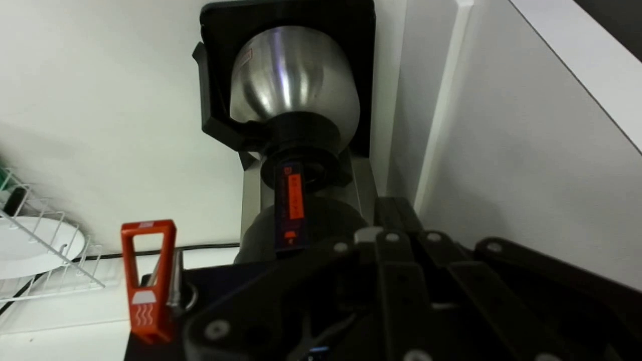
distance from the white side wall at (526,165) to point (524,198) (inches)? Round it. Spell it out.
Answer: one inch
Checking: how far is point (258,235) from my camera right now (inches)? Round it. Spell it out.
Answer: twelve inches
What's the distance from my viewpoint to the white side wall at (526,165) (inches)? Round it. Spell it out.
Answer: eleven inches
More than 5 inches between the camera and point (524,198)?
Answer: yes
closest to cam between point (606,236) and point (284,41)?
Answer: point (606,236)
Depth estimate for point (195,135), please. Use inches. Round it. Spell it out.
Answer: twenty-four inches
